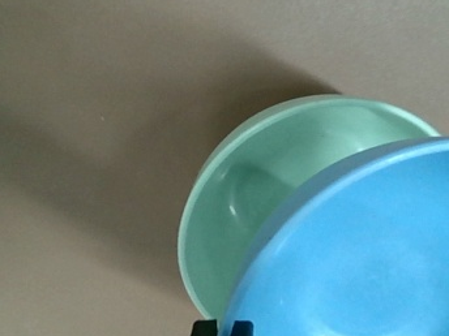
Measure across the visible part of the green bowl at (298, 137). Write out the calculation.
Real size ≈ 11.8 cm
Opposite edges: (179, 265), (373, 100)
Size in the image = √((373 - 179)² + (265 - 100)²) = 255 px
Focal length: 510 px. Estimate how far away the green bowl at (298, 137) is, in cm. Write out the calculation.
Depth = focal length × real size / size in the image = 510 × 11.8 / 255 = 23.6 cm
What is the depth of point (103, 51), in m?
0.230
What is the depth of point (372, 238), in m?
0.181
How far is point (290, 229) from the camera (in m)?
0.128
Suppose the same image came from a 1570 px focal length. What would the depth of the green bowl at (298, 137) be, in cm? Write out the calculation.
Depth = focal length × real size / size in the image = 1570 × 11.8 / 255 = 72.7 cm
